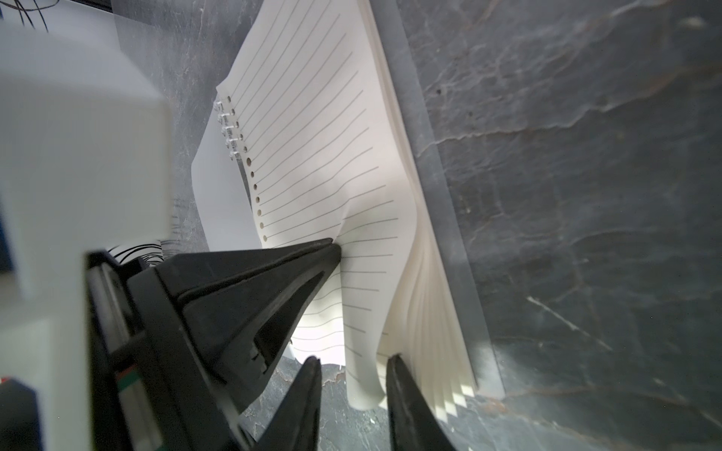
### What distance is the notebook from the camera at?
14.1 cm

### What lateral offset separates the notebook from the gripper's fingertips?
2.7 cm left

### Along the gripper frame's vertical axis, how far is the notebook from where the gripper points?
8.0 cm up

